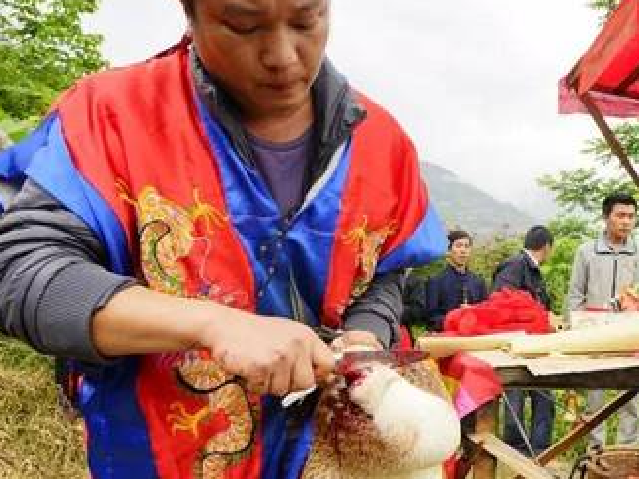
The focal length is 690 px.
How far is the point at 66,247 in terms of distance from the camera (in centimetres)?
106

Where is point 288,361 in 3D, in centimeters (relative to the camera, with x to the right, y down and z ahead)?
(-4, 16, 89)

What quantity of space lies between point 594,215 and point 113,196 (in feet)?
39.7

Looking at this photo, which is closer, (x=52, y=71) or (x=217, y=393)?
(x=217, y=393)

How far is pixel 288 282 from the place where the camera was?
128cm

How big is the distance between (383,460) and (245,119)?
2.18 feet

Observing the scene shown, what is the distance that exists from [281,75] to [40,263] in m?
0.46

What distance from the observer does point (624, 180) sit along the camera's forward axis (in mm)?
11395

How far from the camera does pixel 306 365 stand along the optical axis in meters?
0.91

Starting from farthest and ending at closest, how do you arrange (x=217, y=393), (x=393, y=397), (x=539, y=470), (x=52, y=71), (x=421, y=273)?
1. (x=52, y=71)
2. (x=421, y=273)
3. (x=539, y=470)
4. (x=217, y=393)
5. (x=393, y=397)

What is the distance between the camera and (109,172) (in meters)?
1.15

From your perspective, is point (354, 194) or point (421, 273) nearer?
point (354, 194)

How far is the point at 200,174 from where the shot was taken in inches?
48.1

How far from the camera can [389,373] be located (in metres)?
1.04

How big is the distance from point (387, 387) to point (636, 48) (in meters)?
3.43

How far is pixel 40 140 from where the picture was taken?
1.21 meters

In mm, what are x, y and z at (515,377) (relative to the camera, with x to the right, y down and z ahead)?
(637, 450, 2163)

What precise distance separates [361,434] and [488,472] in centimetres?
160

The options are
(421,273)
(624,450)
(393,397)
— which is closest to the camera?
(393,397)

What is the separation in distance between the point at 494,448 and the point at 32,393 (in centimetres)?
497

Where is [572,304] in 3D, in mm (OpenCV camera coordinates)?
(2421, 622, 6316)

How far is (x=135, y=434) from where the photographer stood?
116 centimetres

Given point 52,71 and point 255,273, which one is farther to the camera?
point 52,71
